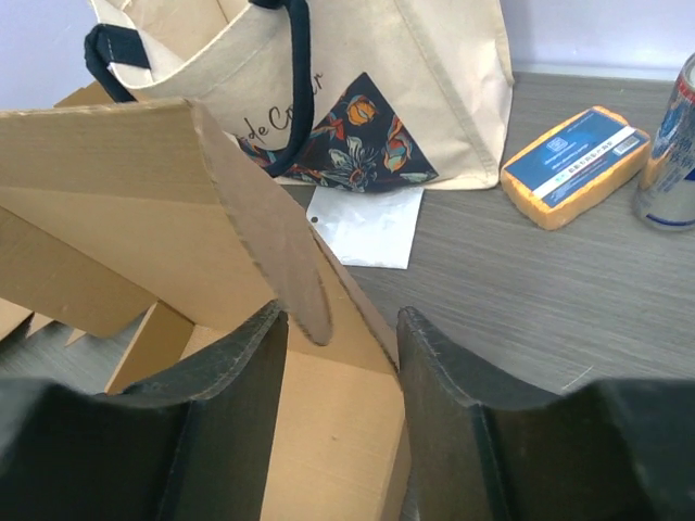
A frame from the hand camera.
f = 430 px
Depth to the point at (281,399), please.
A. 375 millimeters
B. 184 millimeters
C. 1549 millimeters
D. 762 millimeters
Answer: A
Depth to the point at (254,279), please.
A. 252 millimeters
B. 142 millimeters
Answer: A
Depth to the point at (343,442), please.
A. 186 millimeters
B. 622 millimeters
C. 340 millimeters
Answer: C
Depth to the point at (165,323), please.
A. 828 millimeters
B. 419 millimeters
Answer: B
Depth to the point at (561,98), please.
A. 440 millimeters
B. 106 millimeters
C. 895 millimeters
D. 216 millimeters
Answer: A
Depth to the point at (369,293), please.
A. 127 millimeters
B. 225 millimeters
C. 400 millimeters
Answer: C
